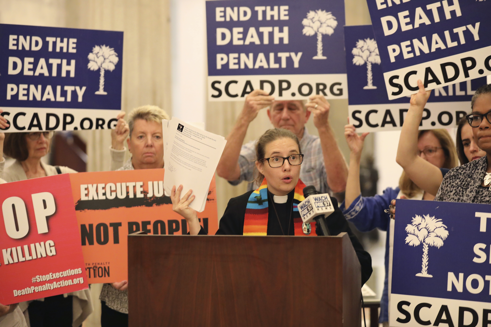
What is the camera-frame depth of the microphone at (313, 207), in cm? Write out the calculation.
Edges: (305, 186), (329, 235)
Actual span across the view ≈ 16.2 cm
Span in pixels = sqrt((329 - 305)^2 + (235 - 186)^2) = 55 px
Focal length ≈ 880 px
Depth = focal length * actual span / span in pixels = 880 * 16.2 / 55 = 259.2 cm
